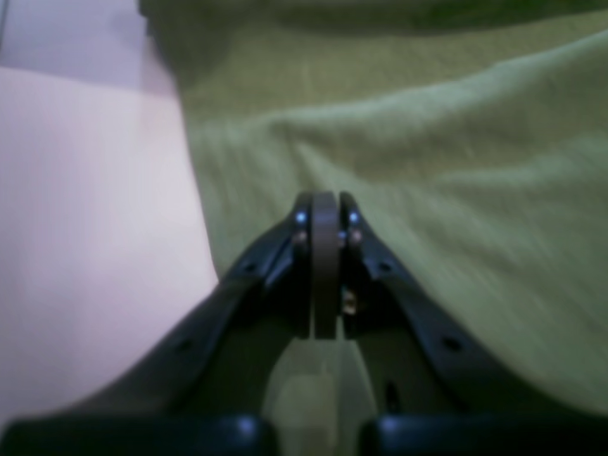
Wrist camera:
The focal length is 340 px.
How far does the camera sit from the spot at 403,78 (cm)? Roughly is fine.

Approximately 18 cm

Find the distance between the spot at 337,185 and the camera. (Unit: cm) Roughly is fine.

Approximately 16 cm

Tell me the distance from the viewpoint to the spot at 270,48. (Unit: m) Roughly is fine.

Approximately 0.20 m

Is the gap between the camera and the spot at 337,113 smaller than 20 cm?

Yep

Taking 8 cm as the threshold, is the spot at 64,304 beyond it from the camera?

Yep

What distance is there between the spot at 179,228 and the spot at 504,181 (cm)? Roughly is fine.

Approximately 15 cm

